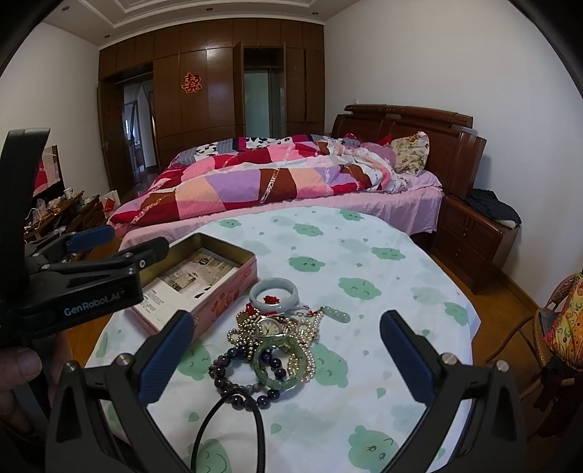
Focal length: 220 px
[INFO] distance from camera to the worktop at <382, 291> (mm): 335
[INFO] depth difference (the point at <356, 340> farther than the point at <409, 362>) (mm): 193
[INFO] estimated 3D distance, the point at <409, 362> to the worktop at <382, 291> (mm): 285
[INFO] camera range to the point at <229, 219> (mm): 562
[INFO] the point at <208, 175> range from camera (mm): 1014
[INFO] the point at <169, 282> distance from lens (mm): 351
